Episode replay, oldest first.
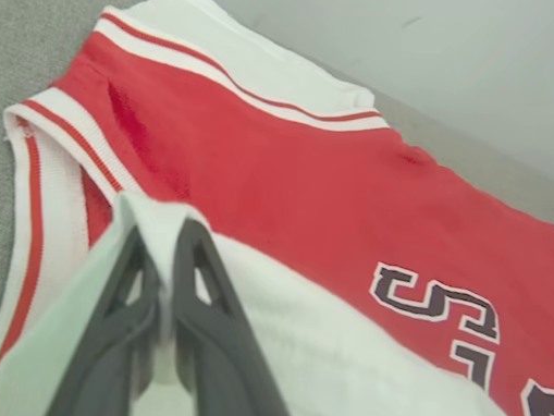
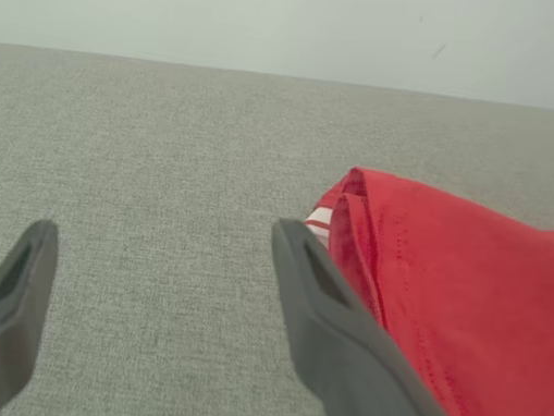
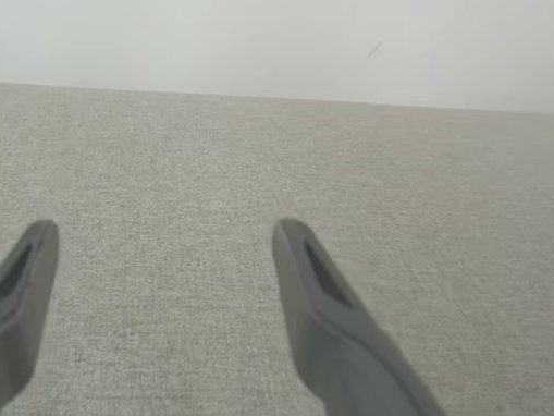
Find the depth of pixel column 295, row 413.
Looking through the camera, pixel column 295, row 413 is about 189 mm away.
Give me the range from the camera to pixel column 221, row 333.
The range from the camera to pixel column 221, row 333 is 208 mm.
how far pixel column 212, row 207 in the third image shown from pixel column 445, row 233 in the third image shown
Between pixel column 212, row 207 in the third image shown and pixel column 445, row 233 in the third image shown, the distance is 120 mm.
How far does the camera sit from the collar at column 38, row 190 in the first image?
The z-distance from the camera to the collar at column 38, row 190 in the first image is 158 mm.
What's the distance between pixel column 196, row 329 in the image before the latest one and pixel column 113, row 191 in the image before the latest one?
Straight-line distance, pixel column 196, row 329 in the image before the latest one to pixel column 113, row 191 in the image before the latest one: 97 mm.
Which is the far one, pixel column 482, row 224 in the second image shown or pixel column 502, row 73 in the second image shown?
Of pixel column 482, row 224 in the second image shown and pixel column 502, row 73 in the second image shown, the one farther from the camera is pixel column 502, row 73 in the second image shown.
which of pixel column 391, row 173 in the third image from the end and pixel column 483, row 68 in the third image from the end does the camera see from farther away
Between pixel column 483, row 68 in the third image from the end and pixel column 391, row 173 in the third image from the end, the one that lies farther from the camera is pixel column 483, row 68 in the third image from the end.
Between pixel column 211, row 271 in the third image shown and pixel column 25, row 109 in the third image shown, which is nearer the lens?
Of pixel column 25, row 109 in the third image shown and pixel column 211, row 271 in the third image shown, the camera is closer to pixel column 211, row 271 in the third image shown.
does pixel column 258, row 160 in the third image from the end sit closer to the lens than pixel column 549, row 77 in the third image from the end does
yes
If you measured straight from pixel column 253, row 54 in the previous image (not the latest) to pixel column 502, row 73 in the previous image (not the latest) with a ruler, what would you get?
Straight-line distance, pixel column 253, row 54 in the previous image (not the latest) to pixel column 502, row 73 in the previous image (not the latest): 295 mm.
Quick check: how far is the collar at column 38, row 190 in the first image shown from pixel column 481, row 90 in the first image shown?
The distance from the collar at column 38, row 190 in the first image shown to pixel column 481, row 90 in the first image shown is 508 mm.
